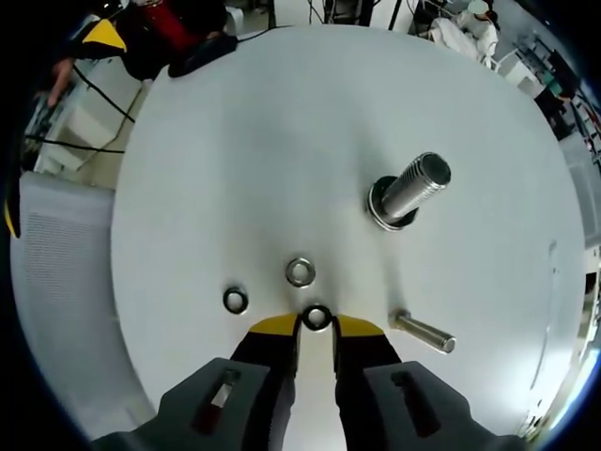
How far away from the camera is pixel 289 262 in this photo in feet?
0.427

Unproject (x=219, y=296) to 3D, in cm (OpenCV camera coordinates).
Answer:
(-6.3, 4.7, 12.6)

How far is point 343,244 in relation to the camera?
0.132 metres

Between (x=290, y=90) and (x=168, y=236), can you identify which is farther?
(x=290, y=90)

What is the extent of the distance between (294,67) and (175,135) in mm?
148

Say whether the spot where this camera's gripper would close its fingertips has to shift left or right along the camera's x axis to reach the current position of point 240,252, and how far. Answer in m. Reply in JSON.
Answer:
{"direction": "left", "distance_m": 0.050}

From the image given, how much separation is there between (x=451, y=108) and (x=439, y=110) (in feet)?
0.094

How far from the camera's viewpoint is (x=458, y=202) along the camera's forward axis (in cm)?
13.8

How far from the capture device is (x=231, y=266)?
0.426 feet

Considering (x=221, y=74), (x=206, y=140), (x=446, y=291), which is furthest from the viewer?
(x=221, y=74)

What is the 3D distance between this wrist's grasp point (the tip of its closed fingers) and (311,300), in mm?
16

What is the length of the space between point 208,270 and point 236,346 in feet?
0.194

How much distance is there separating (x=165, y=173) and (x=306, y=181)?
0.132 metres

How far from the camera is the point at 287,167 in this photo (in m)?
0.143

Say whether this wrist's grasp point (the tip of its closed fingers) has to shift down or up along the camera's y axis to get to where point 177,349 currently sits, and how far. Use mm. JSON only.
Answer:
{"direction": "down", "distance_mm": 38}

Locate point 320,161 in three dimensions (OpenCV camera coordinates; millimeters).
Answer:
(9, -52, 144)

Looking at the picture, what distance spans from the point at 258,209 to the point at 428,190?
0.107 meters

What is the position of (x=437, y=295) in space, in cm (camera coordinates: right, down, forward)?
(9.9, 5.0, 12.4)

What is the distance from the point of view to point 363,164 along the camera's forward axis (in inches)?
5.64

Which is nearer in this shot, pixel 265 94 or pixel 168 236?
pixel 168 236

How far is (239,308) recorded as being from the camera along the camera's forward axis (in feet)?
0.407

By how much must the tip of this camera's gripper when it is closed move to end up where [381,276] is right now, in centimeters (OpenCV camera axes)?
(4.6, -3.0, 0.2)

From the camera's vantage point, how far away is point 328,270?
0.424 ft

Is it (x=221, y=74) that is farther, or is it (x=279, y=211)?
(x=221, y=74)

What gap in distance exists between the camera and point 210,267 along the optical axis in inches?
5.11

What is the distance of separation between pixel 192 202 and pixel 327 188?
0.105 m

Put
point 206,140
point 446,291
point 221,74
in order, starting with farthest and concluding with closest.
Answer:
1. point 221,74
2. point 206,140
3. point 446,291
